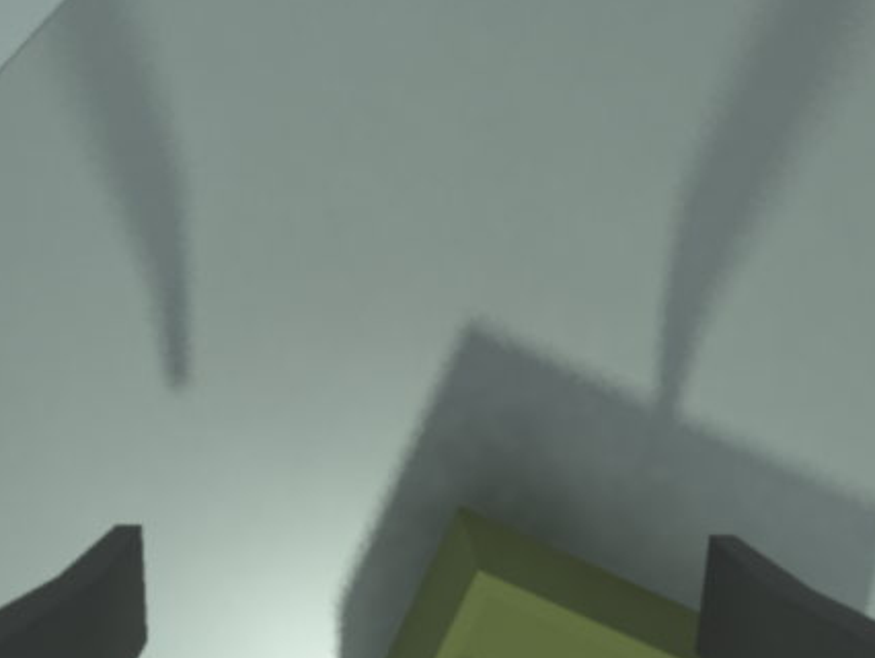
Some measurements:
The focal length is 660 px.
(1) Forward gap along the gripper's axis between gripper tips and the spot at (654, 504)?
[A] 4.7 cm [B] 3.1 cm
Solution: [B] 3.1 cm
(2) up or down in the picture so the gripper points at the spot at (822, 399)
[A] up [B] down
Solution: [A] up
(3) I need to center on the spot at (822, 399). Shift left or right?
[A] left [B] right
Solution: [B] right
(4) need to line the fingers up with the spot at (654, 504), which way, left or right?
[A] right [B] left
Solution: [A] right
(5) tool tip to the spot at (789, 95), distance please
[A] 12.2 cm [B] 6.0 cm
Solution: [A] 12.2 cm
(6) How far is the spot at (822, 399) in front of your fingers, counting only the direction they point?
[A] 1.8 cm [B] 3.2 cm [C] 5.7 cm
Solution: [B] 3.2 cm
